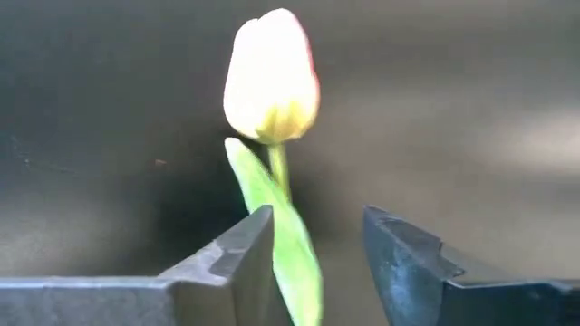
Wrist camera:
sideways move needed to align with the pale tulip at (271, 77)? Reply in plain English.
The left-right offset of the pale tulip at (271, 77) with respect to the end effector is 0.018 m to the left.
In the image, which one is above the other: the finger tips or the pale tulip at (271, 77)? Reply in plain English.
In the image, the pale tulip at (271, 77) is above the finger tips.
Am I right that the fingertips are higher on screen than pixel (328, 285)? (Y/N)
Y.
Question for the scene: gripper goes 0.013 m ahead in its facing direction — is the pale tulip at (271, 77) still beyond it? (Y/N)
Y.
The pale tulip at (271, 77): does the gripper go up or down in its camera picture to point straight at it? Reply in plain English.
To face the pale tulip at (271, 77) head-on, the arm should shift in its camera frame up.
